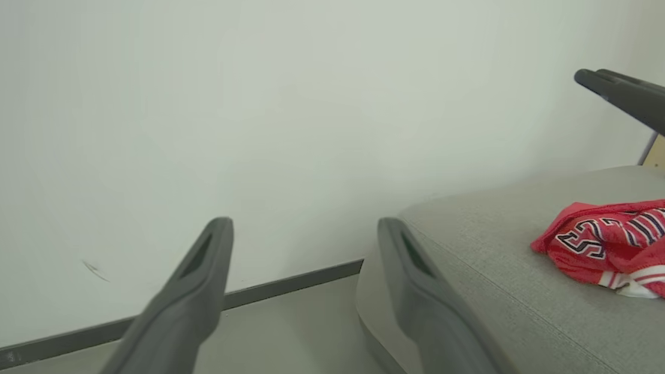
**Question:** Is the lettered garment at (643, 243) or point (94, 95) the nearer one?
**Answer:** the lettered garment at (643, 243)

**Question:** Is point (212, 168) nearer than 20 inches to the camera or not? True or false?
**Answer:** false

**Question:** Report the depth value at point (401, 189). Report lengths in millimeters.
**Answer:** 961 millimeters

